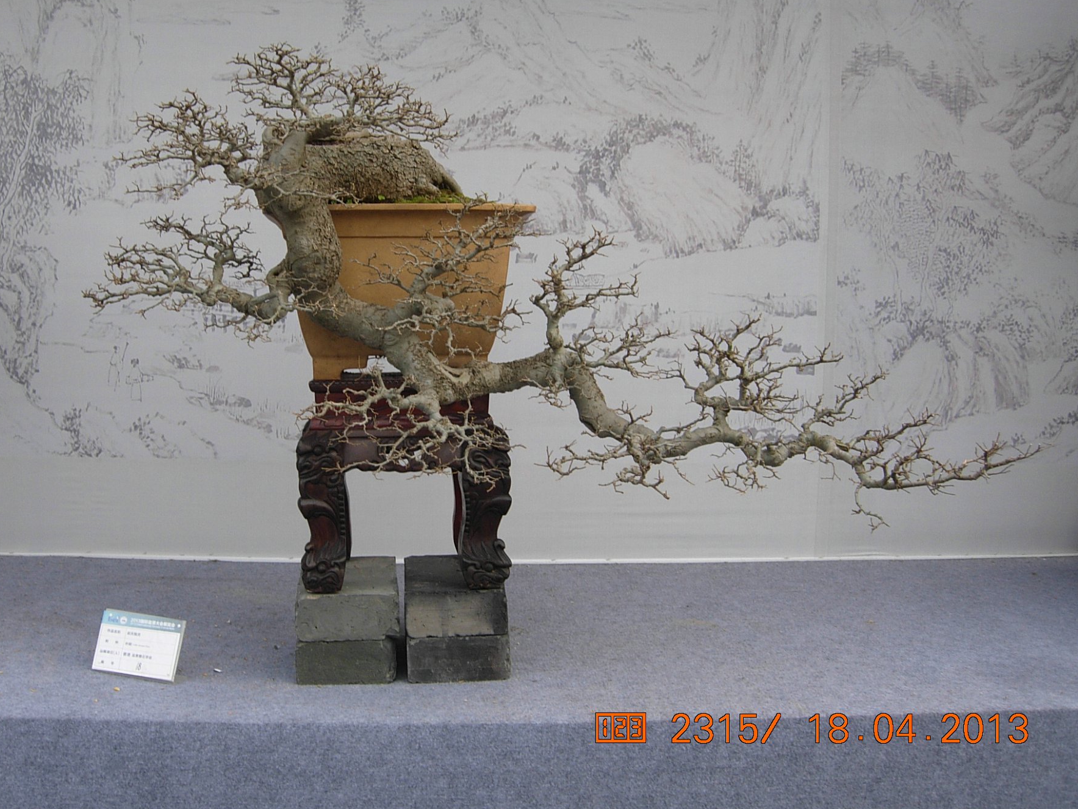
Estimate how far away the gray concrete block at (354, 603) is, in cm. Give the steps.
Opposite edges: (296, 599), (399, 599)
True size: about 13.4 cm
Apparent size = 399 - 296 = 103 px
Focal length: about 1260 px
Depth = focal length * true size / apparent size = 1260 * 13.4 / 103 = 163.9 cm
